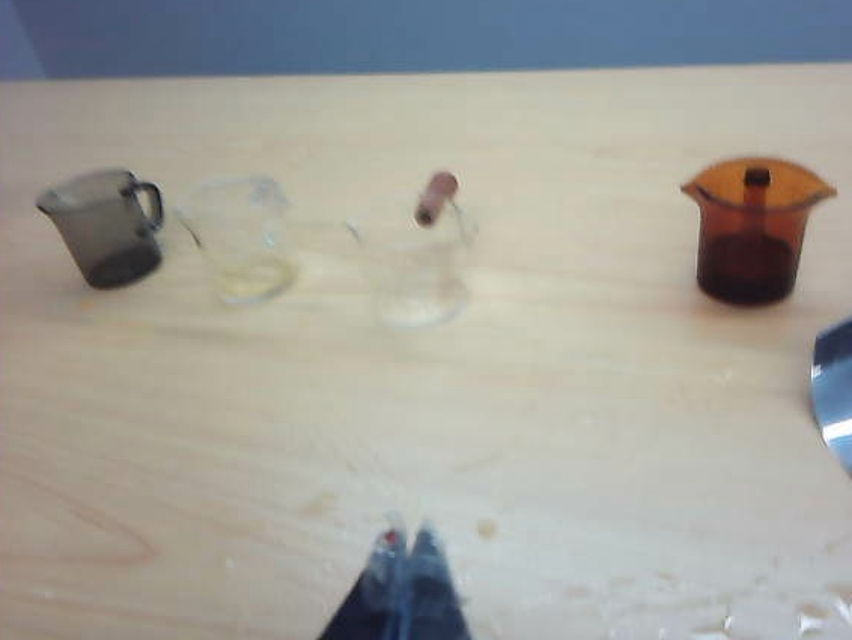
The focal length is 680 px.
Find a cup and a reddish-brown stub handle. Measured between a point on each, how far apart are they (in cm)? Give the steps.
Cup: at (100, 219), depth ≈ 42.8 cm
Reddish-brown stub handle: at (441, 187), depth ≈ 42.4 cm
Gap in the image plane ≈ 21.3 cm
Depth gap = 42.8 − 42.4 = 0.4 cm
Total distance = √(gap in the image plane² + depth gap²) = √(21.3² + 0.4²) = 21.3 cm
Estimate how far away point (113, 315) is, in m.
0.42
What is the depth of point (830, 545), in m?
0.24
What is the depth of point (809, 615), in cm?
22.6
